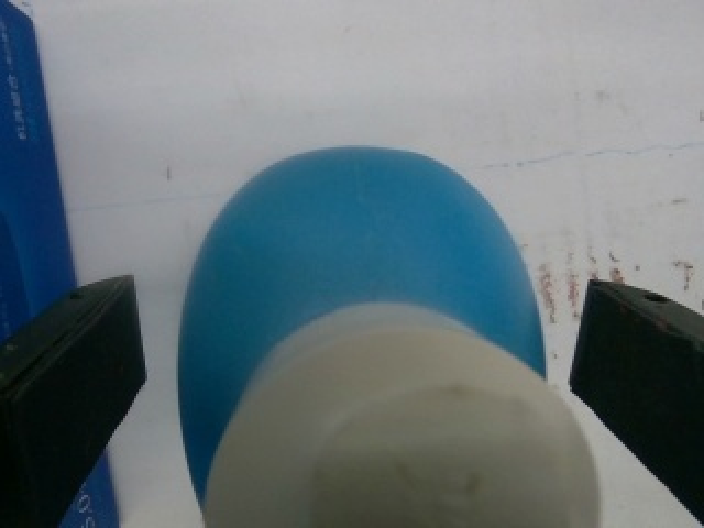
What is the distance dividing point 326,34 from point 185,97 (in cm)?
7.4

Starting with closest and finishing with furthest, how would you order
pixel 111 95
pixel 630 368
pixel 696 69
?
pixel 630 368 → pixel 111 95 → pixel 696 69

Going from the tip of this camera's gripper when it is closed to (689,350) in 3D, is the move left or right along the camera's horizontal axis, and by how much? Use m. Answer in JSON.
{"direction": "right", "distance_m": 0.051}

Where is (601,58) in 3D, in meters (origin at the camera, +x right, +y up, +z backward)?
(0.119, 0.099, -0.240)

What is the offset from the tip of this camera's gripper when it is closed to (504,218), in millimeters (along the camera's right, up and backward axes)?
(76, 30, -130)

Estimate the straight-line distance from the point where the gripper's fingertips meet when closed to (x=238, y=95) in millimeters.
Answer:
151

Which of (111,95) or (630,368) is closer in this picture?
(630,368)

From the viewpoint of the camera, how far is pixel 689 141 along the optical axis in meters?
0.25

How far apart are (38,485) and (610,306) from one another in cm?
9.6

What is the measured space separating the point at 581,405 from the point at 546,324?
0.05 m

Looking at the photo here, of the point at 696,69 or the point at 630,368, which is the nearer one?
the point at 630,368

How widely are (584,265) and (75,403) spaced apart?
24.0cm

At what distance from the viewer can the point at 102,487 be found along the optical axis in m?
0.23

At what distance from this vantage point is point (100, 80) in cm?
21.6

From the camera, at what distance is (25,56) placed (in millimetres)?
200

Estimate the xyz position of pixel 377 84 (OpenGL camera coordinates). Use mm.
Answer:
(12, 86, -231)

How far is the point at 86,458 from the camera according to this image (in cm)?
7.2

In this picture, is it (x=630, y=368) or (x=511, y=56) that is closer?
(x=630, y=368)

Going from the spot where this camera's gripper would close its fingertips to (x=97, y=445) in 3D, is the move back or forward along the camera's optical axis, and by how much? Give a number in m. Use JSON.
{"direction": "back", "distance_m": 0.038}

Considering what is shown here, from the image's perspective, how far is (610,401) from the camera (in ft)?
0.30

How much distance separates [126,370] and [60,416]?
0.02m

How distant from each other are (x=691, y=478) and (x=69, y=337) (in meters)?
0.10

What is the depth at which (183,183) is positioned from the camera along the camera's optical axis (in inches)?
8.88

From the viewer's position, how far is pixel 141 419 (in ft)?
0.77

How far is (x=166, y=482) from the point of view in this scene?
239 mm

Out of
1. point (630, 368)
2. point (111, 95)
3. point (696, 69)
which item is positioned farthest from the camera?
point (696, 69)

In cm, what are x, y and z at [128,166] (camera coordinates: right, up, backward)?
(-10.8, 4.7, -22.2)
